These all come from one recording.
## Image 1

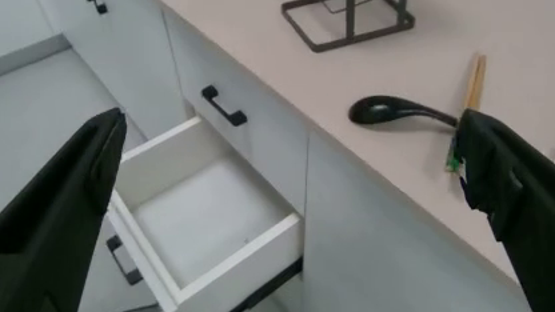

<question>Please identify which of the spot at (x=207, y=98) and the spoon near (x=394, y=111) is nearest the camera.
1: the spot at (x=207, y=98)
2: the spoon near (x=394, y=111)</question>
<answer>2: the spoon near (x=394, y=111)</answer>
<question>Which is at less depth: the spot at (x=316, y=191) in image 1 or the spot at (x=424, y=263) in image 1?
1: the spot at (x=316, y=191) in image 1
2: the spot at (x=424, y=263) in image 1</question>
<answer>2: the spot at (x=424, y=263) in image 1</answer>
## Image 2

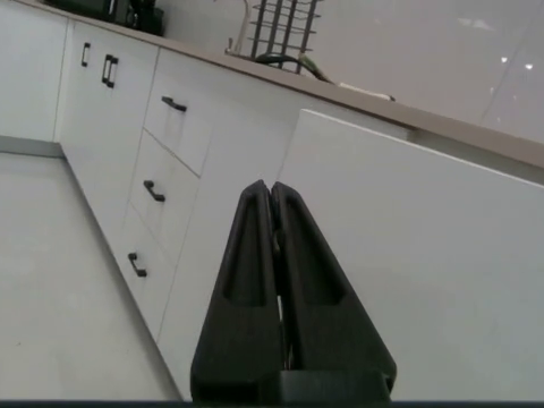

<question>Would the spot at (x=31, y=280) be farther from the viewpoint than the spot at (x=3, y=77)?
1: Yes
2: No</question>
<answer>2: No</answer>
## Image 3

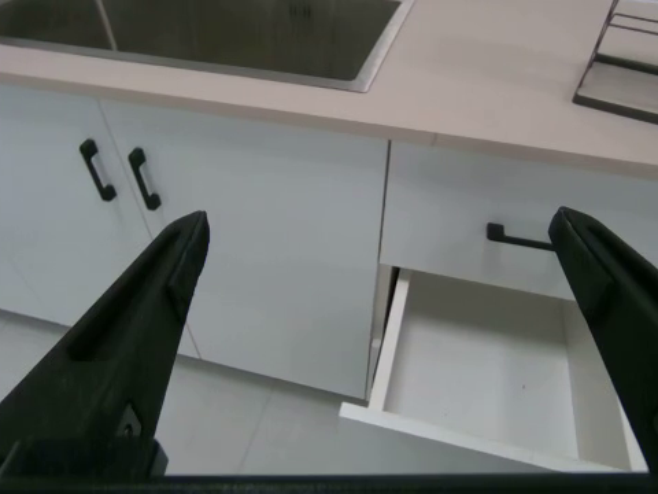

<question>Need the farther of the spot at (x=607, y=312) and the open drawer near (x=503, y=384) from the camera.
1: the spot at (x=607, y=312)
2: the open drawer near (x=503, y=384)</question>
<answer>2: the open drawer near (x=503, y=384)</answer>
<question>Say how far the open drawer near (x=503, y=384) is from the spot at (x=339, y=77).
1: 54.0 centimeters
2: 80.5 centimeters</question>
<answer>1: 54.0 centimeters</answer>
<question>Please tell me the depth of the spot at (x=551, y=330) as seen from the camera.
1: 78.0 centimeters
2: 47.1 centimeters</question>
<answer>1: 78.0 centimeters</answer>
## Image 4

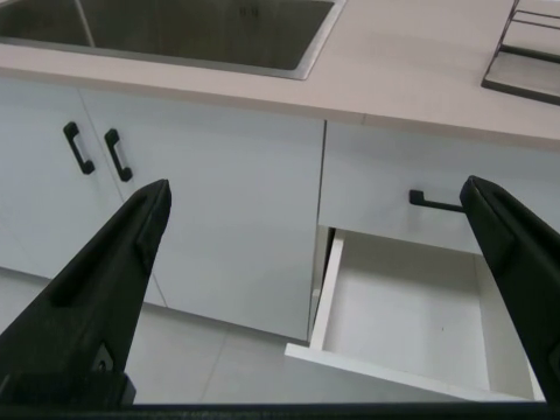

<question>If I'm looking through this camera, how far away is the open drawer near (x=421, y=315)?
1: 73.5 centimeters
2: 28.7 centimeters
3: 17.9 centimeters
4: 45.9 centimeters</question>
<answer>1: 73.5 centimeters</answer>
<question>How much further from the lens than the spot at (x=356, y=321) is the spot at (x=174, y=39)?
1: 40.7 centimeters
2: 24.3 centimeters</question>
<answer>2: 24.3 centimeters</answer>
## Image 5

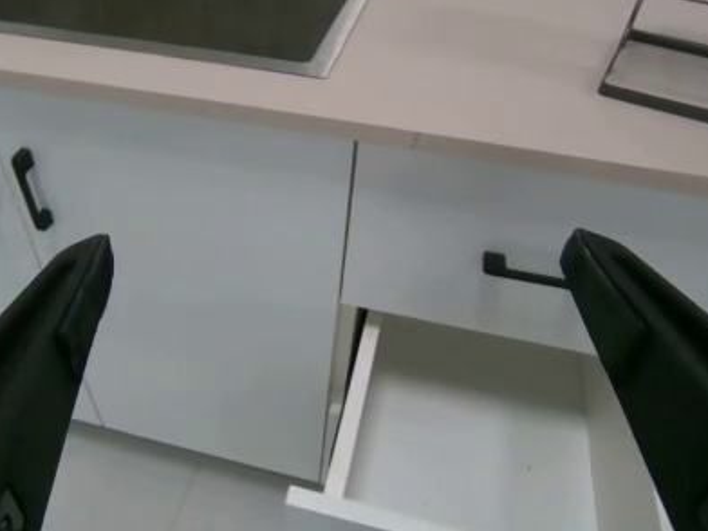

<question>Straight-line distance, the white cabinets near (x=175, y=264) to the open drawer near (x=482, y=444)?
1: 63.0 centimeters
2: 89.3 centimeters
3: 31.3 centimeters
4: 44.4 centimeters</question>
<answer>4: 44.4 centimeters</answer>
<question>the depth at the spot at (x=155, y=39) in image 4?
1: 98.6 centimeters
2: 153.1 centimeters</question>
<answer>1: 98.6 centimeters</answer>
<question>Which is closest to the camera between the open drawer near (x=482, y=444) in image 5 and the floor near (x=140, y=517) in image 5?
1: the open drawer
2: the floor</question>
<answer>1: the open drawer</answer>
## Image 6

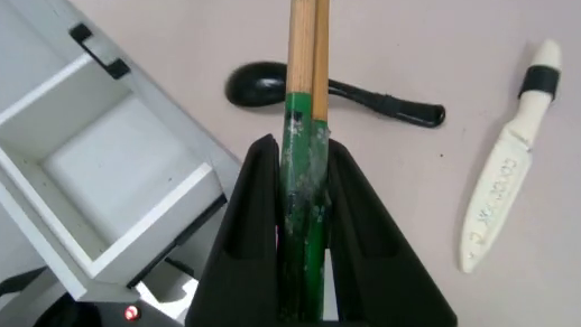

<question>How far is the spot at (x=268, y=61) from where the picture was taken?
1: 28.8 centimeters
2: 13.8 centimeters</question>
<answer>1: 28.8 centimeters</answer>
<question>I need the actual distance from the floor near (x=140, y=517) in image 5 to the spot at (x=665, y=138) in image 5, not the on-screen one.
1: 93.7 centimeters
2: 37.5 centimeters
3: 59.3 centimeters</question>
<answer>1: 93.7 centimeters</answer>
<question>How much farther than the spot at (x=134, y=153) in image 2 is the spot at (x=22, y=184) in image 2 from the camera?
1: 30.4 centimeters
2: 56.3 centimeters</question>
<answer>2: 56.3 centimeters</answer>
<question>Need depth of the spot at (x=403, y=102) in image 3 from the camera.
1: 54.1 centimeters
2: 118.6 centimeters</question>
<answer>1: 54.1 centimeters</answer>
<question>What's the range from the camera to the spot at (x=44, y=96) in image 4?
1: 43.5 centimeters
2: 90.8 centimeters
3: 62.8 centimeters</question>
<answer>3: 62.8 centimeters</answer>
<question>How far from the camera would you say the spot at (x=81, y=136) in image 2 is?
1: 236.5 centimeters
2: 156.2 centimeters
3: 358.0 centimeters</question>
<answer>2: 156.2 centimeters</answer>
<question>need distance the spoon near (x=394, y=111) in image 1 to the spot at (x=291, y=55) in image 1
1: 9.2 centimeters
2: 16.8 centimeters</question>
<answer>2: 16.8 centimeters</answer>
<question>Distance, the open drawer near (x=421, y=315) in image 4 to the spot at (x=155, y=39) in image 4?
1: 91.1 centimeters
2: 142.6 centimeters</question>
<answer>1: 91.1 centimeters</answer>
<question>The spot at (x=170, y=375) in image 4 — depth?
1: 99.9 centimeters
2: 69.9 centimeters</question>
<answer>1: 99.9 centimeters</answer>
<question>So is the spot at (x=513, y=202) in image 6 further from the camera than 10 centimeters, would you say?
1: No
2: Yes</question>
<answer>2: Yes</answer>
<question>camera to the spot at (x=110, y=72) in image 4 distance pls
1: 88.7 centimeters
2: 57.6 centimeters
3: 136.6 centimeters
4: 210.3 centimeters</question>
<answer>2: 57.6 centimeters</answer>
